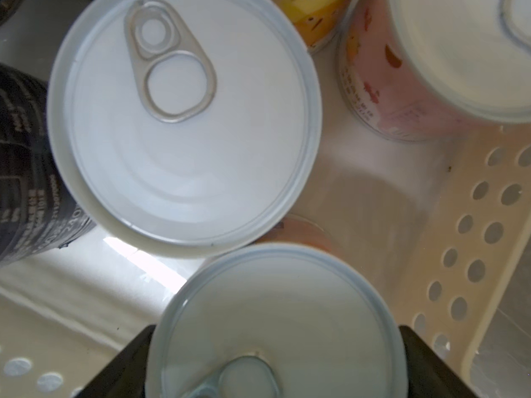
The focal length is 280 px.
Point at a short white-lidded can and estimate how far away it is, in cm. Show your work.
Position in the image: (184, 89)
Edge pixels: (48, 99), (320, 124)
Size in the image = √((320 - 48)² + (124 - 99)²) = 273 px
True size ≈ 7.6 cm
Depth = focal length × true size / size in the image = 280 × 7.6 / 273 = 7.8 cm
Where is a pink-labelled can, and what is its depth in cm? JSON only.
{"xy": [496, 25], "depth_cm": 8.3}
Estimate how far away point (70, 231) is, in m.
0.119
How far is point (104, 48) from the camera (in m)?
0.081
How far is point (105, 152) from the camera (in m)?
0.082
